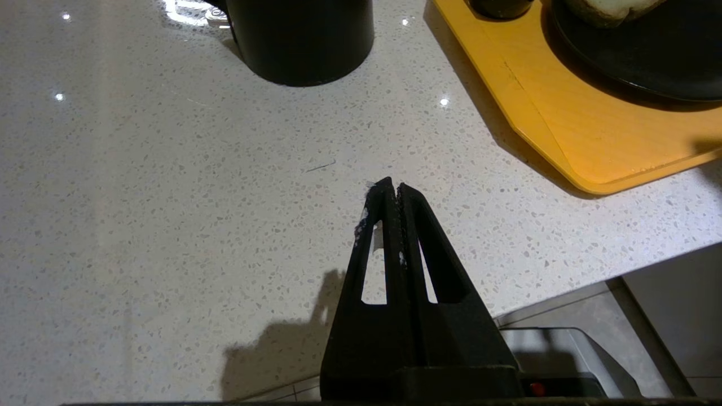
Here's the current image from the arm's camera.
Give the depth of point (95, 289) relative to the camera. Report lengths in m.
around 0.263 m

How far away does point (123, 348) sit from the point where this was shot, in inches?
around 9.7 in

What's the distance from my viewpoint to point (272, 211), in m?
around 0.288 m

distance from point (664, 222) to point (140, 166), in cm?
around 41.9 cm

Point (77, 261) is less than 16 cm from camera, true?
nope

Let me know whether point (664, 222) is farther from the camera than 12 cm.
yep

